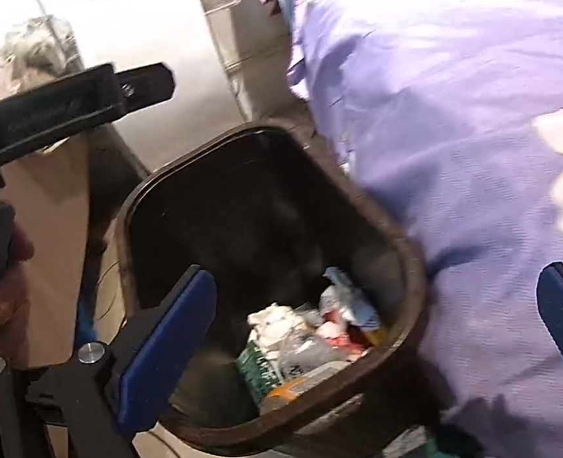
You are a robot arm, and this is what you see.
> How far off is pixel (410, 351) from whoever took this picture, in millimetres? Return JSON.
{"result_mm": 210}
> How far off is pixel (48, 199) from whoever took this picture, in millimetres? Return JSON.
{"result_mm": 1058}
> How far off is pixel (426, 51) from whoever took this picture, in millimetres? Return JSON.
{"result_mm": 302}
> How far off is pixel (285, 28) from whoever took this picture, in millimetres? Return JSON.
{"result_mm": 1367}
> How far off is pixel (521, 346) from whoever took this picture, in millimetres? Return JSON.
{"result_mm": 150}
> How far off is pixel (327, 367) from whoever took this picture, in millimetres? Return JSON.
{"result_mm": 353}
